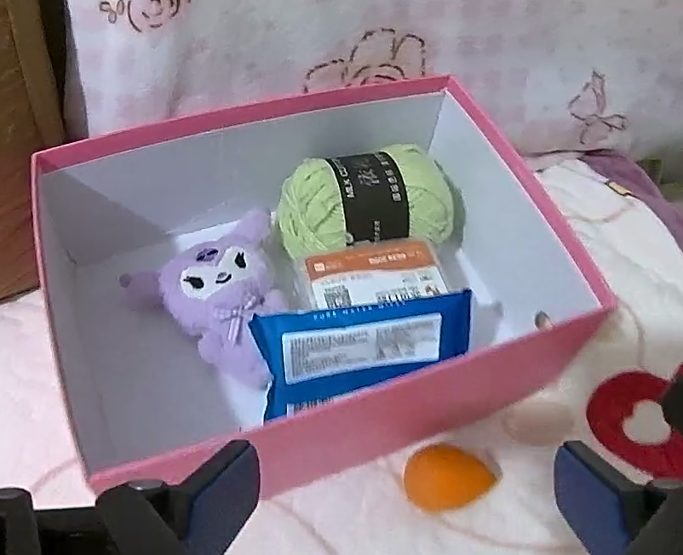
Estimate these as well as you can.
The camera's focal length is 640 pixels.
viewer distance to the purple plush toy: 38.3 centimetres.
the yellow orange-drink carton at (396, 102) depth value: Yellow orange-drink carton not visible.
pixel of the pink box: (421, 388)
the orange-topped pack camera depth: 38.2 centimetres.
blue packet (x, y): (363, 351)
